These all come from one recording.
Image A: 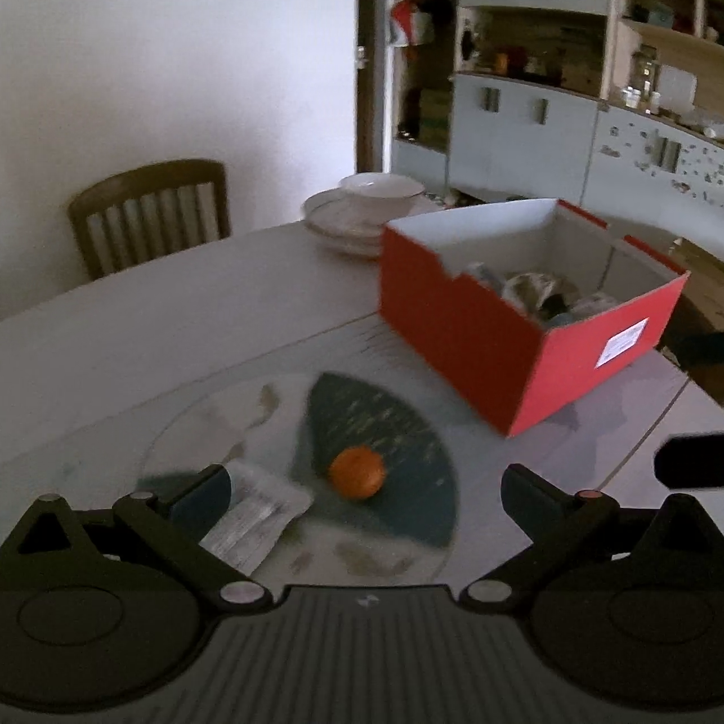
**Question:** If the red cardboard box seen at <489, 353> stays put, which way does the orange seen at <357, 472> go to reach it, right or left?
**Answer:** Right.

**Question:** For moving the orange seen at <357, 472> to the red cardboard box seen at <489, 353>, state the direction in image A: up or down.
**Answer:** Up.

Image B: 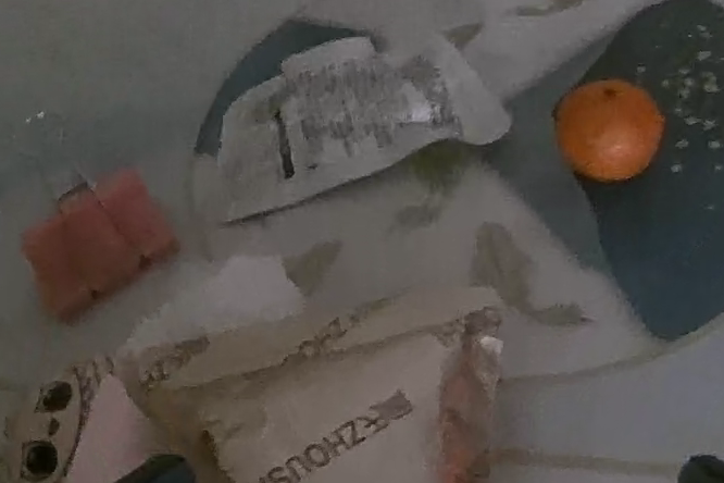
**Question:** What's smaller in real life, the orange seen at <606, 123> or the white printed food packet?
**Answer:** The orange.

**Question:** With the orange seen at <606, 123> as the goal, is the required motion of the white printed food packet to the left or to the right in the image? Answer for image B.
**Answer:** Right.

